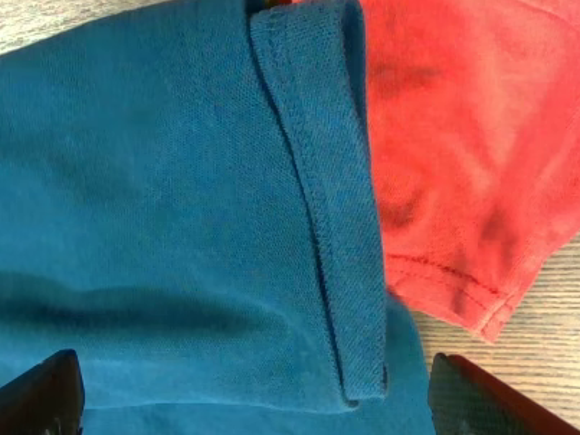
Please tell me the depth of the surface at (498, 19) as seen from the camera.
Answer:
The depth is 14.4 cm.
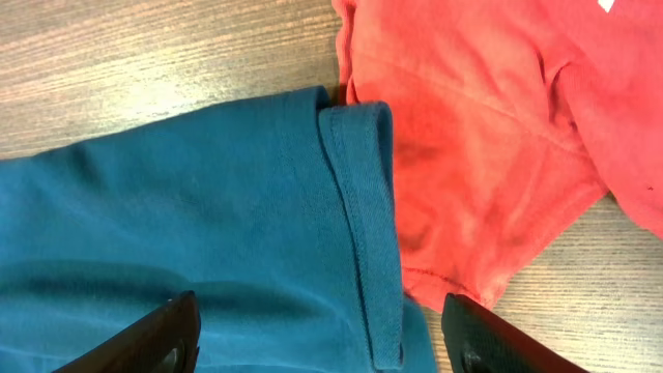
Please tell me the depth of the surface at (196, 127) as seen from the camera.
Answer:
The depth is 19.1 cm.
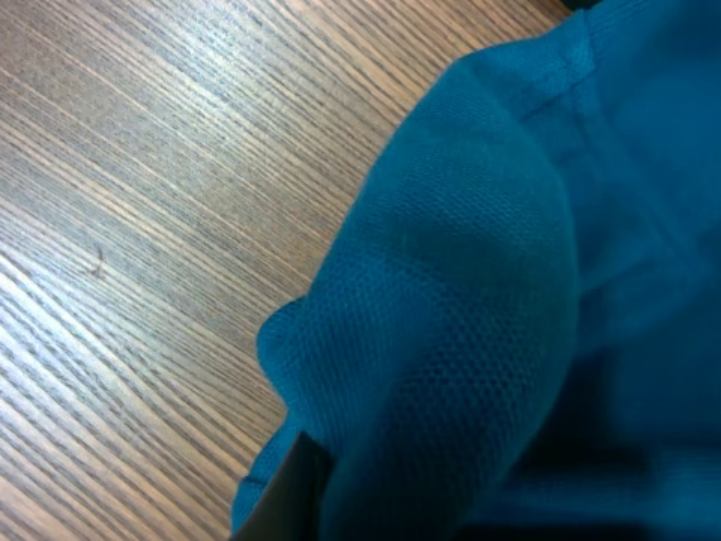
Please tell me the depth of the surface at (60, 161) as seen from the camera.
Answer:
The depth is 16.3 cm.
